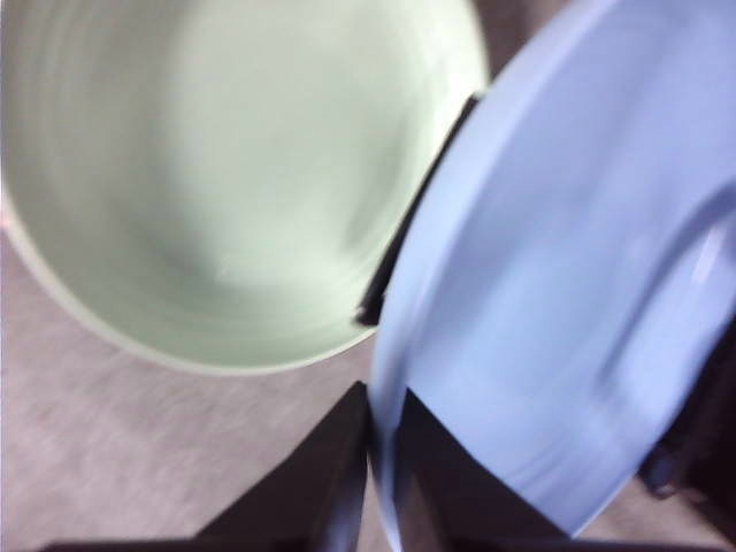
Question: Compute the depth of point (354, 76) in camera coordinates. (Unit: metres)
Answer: Depth: 0.222 metres.

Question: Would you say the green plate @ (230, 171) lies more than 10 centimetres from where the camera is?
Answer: Yes

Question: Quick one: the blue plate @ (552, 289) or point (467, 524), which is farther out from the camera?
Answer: That would be the blue plate @ (552, 289).

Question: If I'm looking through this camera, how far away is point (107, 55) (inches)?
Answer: Somewhere near 6.8 inches.

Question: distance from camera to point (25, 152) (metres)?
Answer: Looks like 0.161 metres.

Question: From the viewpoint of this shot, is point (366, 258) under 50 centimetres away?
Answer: Yes

